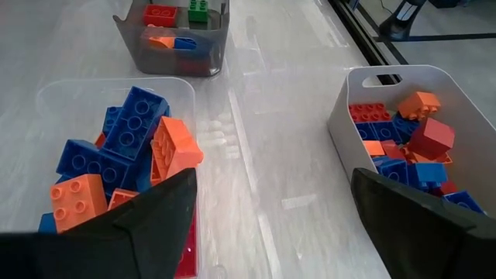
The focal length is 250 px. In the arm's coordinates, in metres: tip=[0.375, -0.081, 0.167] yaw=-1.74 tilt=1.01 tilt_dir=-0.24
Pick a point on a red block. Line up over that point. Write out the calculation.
Red block: at (432, 136)
Going straight down, the gripper lands at: (240, 263)
Offset right in the image ≈ 0.201 m
Offset up in the image ≈ 0.117 m
Image right, in the arm's axes = (cos(yaw), sin(yaw)) = (cos(-1.74), sin(-1.74)) = (-0.168, -0.986)
Image up, in the arm's axes = (-sin(yaw), cos(yaw)) = (0.986, -0.168)
Move = offset right * image right + offset up * image up = 0.201 * (-0.168, -0.986) + 0.117 * (0.986, -0.168) = (0.082, -0.218) m
Goal = tip + move = (0.375, -0.081) + (0.082, -0.218) = (0.457, -0.299) m
Length of the move = sqrt(0.082^2 + (-0.218)^2) = 0.233 m
Lined up before moving (within 0.02 m)? 0.233 >= 0.02, so no
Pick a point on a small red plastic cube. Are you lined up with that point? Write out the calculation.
Small red plastic cube: at (159, 15)
Going straight down, the gripper lands at: (240, 263)
Offset right in the image ≈ -0.148 m
Offset up in the image ≈ 0.367 m
Image right, in the arm's axes = (cos(yaw), sin(yaw)) = (cos(-1.74), sin(-1.74)) = (-0.168, -0.986)
Image up, in the arm's axes = (-sin(yaw), cos(yaw)) = (0.986, -0.168)
Move = offset right * image right + offset up * image up = -0.148 * (-0.168, -0.986) + 0.367 * (0.986, -0.168) = (0.387, 0.084) m
Goal = tip + move = (0.375, -0.081) + (0.387, 0.084) = (0.762, 0.003) m
Length of the move = sqrt(0.387^2 + 0.084^2) = 0.396 m
Lined up (within 0.02 m)? 0.396 >= 0.02, so no
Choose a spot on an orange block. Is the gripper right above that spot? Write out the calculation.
Orange block: at (76, 194)
Going straight down, the gripper lands at: (240, 263)
Offset right in the image ≈ -0.137 m
Offset up in the image ≈ 0.033 m
Image right, in the arm's axes = (cos(yaw), sin(yaw)) = (cos(-1.74), sin(-1.74)) = (-0.168, -0.986)
Image up, in the arm's axes = (-sin(yaw), cos(yaw)) = (0.986, -0.168)
Move = offset right * image right + offset up * image up = -0.137 * (-0.168, -0.986) + 0.033 * (0.986, -0.168) = (0.056, 0.130) m
Goal = tip + move = (0.375, -0.081) + (0.056, 0.130) = (0.431, 0.049) m
Length of the move = sqrt(0.056^2 + 0.130^2) = 0.142 m
Lined up (within 0.02 m)? 0.142 >= 0.02, so no
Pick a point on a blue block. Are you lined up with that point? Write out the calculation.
Blue block: at (145, 105)
Going straight down, the gripper lands at: (240, 263)
Offset right in the image ≈ -0.101 m
Offset up in the image ≈ 0.121 m
Image right, in the arm's axes = (cos(yaw), sin(yaw)) = (cos(-1.74), sin(-1.74)) = (-0.168, -0.986)
Image up, in the arm's axes = (-sin(yaw), cos(yaw)) = (0.986, -0.168)
Move = offset right * image right + offset up * image up = -0.101 * (-0.168, -0.986) + 0.121 * (0.986, -0.168) = (0.136, 0.079) m
Goal = tip + move = (0.375, -0.081) + (0.136, 0.079) = (0.511, -0.002) m
Length of the move = sqrt(0.136^2 + 0.079^2) = 0.157 m
Lined up (within 0.02 m)? 0.157 >= 0.02, so no
